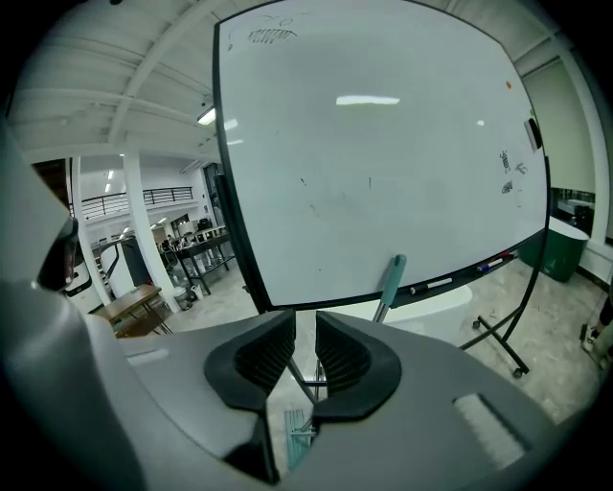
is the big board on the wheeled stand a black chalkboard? no, it's a whiteboard with a white surface and a dark frame.
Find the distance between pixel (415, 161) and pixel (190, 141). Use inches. 141.1 in
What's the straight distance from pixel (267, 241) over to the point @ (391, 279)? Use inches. 9.9 in
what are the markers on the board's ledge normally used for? they're normally used for writing or drawing on the whiteboard.
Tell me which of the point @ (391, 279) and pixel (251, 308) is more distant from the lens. pixel (251, 308)
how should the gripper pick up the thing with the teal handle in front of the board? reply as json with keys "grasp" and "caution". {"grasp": "close the jaws gently around the teal handle", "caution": "lift it slowly and avoid bumping the board or the markers"}
